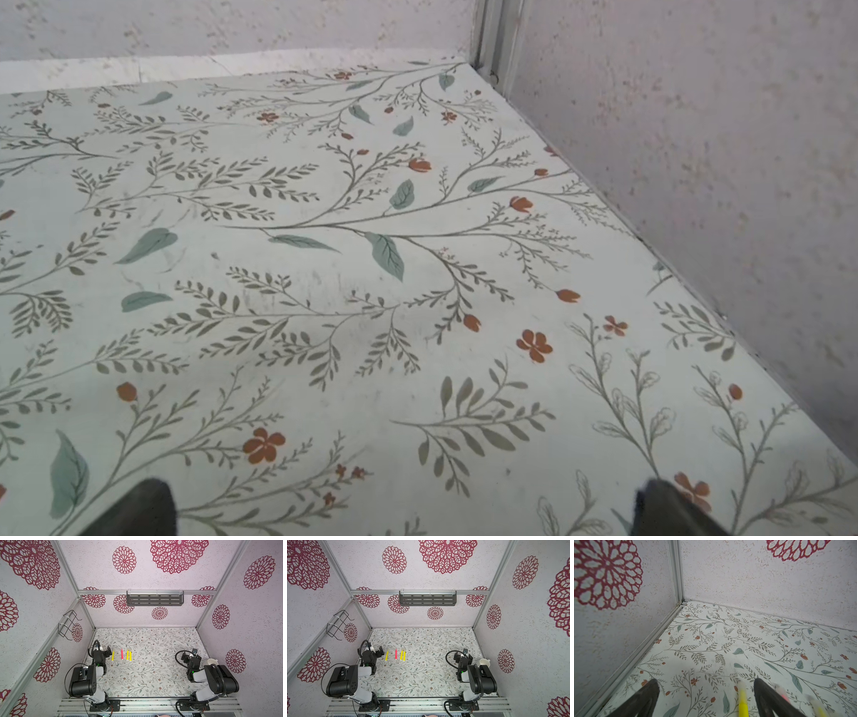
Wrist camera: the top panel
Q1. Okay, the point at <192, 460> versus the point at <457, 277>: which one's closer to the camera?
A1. The point at <192, 460>

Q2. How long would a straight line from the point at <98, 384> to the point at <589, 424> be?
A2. 20.8 centimetres

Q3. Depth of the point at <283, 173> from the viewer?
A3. 31.0 centimetres

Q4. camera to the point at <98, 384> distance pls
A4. 19.8 centimetres

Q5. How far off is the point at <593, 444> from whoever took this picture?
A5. 20.4 centimetres

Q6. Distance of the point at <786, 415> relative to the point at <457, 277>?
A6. 15.8 centimetres

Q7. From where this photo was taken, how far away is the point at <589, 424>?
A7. 21.0 centimetres

